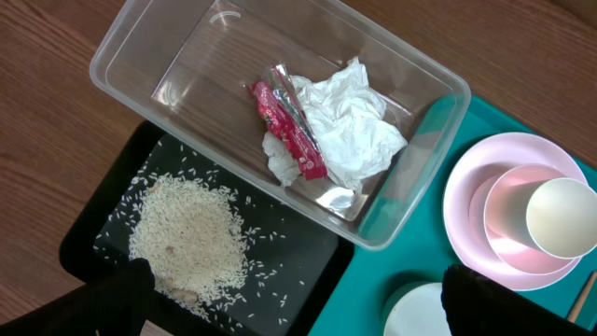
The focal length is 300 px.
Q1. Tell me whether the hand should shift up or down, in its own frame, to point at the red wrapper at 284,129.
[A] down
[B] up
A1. A

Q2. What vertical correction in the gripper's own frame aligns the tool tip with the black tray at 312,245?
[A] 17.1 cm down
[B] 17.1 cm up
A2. A

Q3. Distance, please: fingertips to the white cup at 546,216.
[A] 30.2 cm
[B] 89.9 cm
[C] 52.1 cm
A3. A

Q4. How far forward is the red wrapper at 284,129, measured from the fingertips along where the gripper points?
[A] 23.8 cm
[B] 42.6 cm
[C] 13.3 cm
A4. A

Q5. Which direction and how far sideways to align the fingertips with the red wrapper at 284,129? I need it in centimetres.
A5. 1.6 cm to the left

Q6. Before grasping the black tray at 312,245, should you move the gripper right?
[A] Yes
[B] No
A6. A

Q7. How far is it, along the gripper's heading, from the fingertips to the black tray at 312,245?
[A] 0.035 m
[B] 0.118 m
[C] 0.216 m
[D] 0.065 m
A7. C

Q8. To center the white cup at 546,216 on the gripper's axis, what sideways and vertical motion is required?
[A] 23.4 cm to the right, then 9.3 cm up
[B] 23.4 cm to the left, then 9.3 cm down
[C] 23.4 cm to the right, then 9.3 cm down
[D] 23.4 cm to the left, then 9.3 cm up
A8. C

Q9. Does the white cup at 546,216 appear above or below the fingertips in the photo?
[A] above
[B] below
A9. A

